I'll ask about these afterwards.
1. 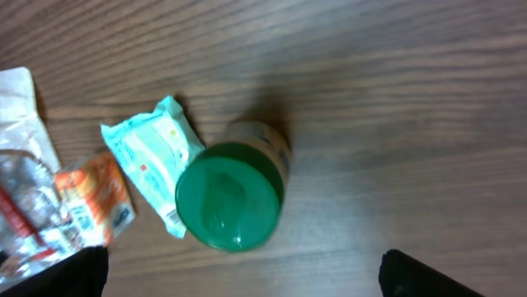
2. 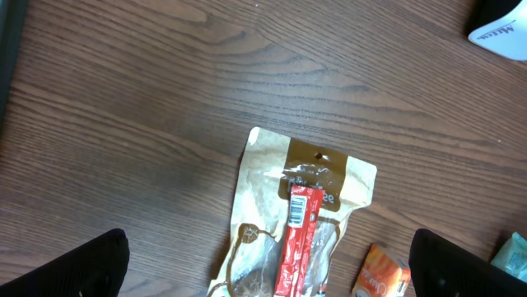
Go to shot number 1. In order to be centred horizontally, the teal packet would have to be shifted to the right.
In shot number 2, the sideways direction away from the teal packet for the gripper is left.
